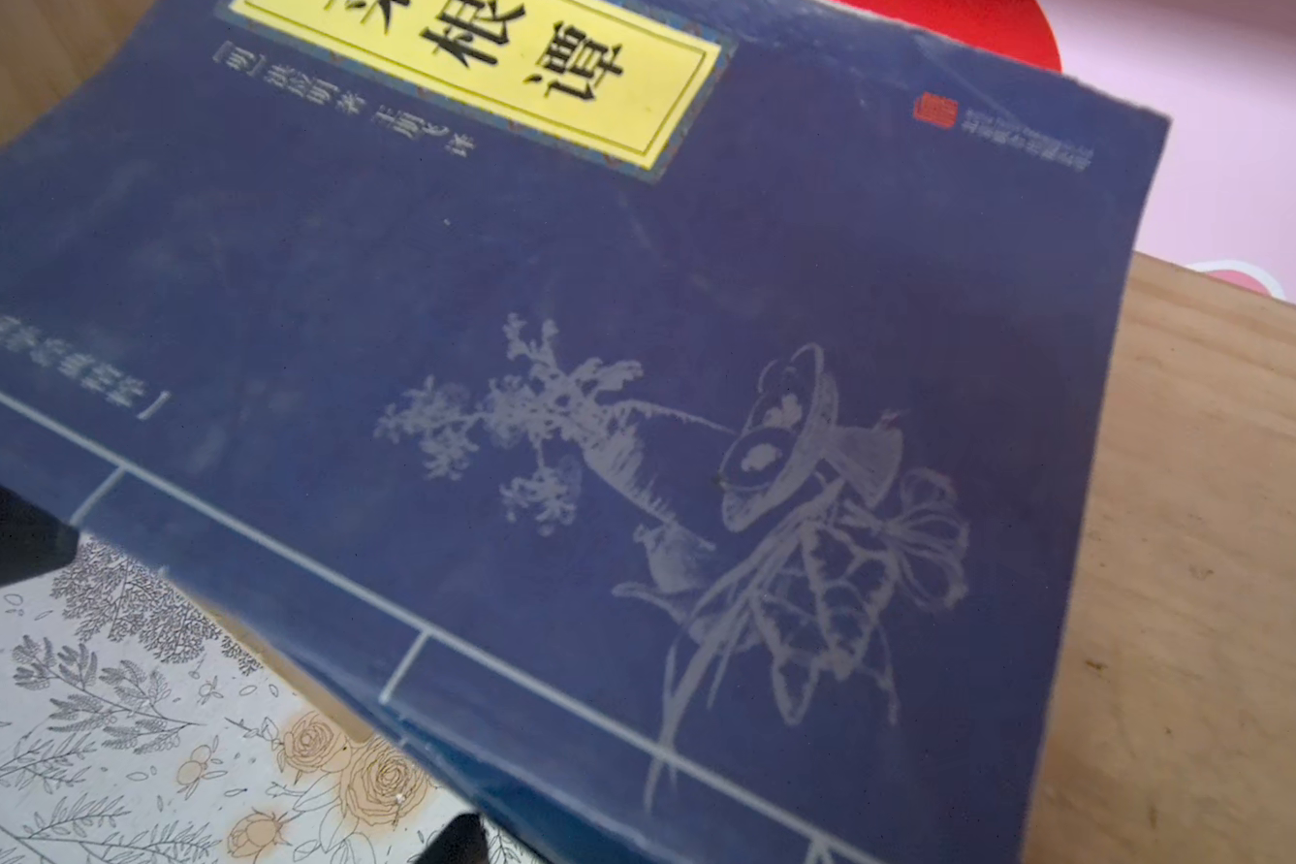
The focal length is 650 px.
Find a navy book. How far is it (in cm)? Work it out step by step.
Pixel: (537, 297)
Edge pixels: (361, 713), (844, 10)
Apparent size = sqrt((844 - 361)^2 + (713 - 10)^2) = 853 px
True size: about 13.0 cm
Distance = focal length * true size / apparent size = 650 * 13.0 / 853 = 9.9 cm
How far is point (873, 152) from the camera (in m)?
0.110
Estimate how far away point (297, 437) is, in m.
0.087
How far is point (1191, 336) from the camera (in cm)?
17.4
